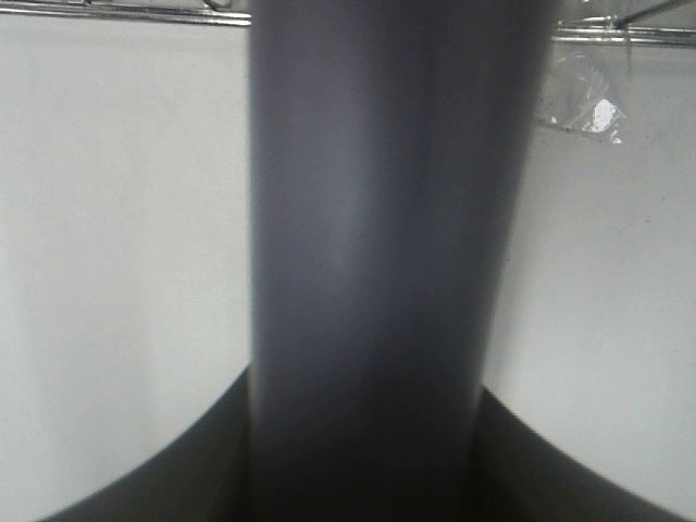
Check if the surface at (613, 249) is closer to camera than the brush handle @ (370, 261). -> no
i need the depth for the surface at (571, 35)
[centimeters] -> Somewhere near 15.6 centimeters.
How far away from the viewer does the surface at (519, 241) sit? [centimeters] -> The depth is 17.6 centimeters.
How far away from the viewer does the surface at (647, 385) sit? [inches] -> Maybe 7.3 inches.
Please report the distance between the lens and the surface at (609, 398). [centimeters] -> About 18.9 centimeters.
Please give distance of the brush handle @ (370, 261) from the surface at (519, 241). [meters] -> I'd say 0.118 meters.
